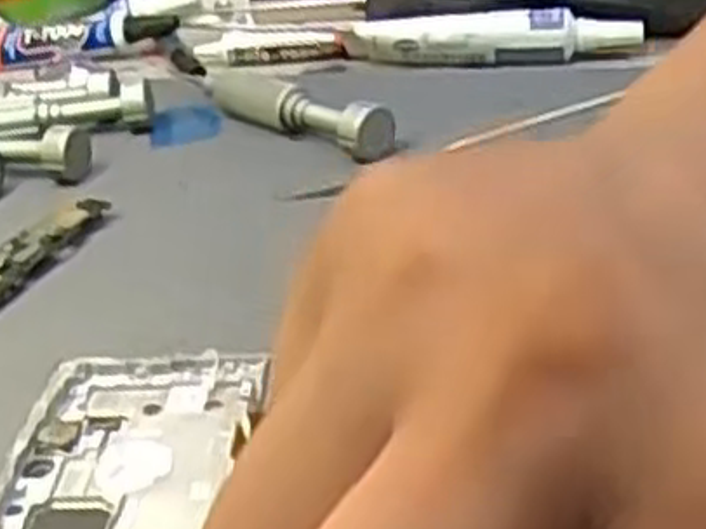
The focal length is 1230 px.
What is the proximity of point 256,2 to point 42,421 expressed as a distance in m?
0.29

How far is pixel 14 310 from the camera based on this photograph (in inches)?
12.31

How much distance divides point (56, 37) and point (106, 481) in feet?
0.98

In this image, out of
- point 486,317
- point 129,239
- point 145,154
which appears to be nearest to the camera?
point 486,317

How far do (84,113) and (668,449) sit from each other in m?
0.32

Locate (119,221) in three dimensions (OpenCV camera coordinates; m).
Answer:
(-0.068, -0.012, 0.352)

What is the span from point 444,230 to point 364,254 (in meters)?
0.01

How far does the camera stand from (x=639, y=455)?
0.12 m

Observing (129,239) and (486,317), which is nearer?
(486,317)

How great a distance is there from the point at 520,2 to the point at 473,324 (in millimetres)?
334

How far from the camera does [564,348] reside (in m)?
0.12

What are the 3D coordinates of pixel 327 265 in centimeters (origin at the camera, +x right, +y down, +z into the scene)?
(-0.3, 0.0, 14.8)

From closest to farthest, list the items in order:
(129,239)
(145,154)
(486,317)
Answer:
(486,317), (129,239), (145,154)

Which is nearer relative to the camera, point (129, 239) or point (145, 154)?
point (129, 239)

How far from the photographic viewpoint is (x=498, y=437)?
122 mm

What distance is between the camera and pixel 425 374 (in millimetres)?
131

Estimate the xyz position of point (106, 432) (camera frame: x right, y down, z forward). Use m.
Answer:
(-0.051, 0.035, 0.256)

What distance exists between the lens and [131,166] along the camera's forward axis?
388 mm

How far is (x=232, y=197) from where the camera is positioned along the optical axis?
36.5 cm

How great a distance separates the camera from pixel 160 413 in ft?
0.86

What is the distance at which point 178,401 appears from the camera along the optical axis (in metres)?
0.27

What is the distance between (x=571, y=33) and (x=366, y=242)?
310 mm
